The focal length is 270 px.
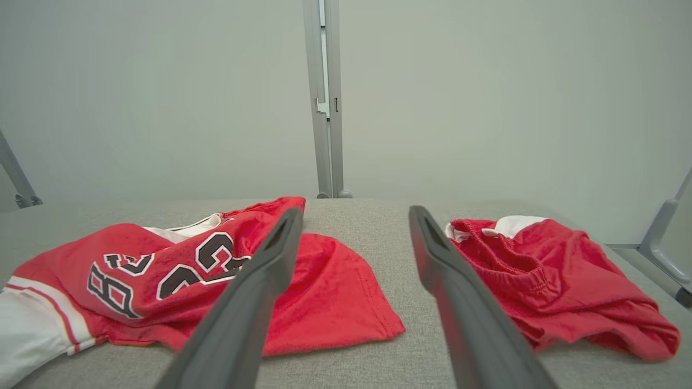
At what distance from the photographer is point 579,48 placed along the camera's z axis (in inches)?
23.15

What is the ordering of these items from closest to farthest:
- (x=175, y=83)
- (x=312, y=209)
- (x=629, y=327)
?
1. (x=629, y=327)
2. (x=312, y=209)
3. (x=175, y=83)

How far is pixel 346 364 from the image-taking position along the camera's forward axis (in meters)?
0.209

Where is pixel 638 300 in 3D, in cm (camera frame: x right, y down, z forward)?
(26.0, 9.4, 22.1)

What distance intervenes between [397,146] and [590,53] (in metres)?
0.494

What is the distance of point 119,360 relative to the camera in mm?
211

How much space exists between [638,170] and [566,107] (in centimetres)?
30.0

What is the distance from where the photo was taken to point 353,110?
27.23 inches

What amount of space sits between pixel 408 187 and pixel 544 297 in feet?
1.846

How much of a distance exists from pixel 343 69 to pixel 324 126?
14.9 centimetres

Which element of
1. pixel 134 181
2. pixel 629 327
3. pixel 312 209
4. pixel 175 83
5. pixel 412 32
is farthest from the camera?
pixel 134 181

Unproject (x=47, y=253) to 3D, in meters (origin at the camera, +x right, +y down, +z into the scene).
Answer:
(-0.326, 0.066, 0.275)

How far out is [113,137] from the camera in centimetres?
74.9

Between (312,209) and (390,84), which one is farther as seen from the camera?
(390,84)

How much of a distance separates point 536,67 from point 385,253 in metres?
0.620

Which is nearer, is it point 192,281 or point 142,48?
point 192,281

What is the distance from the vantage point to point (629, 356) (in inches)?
8.11

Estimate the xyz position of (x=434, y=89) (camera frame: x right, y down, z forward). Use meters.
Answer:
(0.221, -0.258, 0.654)

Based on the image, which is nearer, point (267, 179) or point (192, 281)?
point (192, 281)

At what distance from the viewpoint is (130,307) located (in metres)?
0.208

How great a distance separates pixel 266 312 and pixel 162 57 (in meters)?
0.813

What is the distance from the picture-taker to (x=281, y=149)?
2.417 feet

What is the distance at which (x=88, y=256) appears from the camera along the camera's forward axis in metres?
0.242
